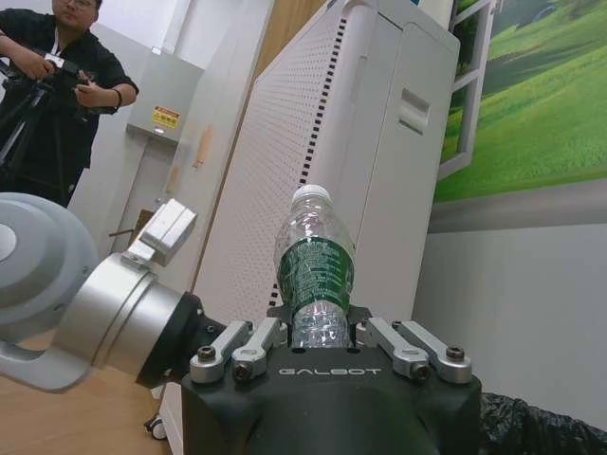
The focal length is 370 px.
1. What's the camera's distance to the appliance at <360, 161>? (Unit: mm) No need to be exact.
658 millimetres
2. depth from camera for the spot at <471, 148>
(Unit: mm) No need to be exact.
952 millimetres
3. what depth is the spot at <22, 429> at
(Unit: mm) No need to be exact.
846 millimetres
4. Say how much deeper the spot at <498, 318> sits than the spot at <487, 404>. (Unit: mm) No need to be exact.
488 millimetres
5. What's the z-distance of the spot at <192, 275> from the camera? (Unit: mm) No need to be exact.
1087 millimetres
6. Of the spot at <448, 286> and the spot at <475, 35>, which has the smaller depth?
the spot at <448, 286>
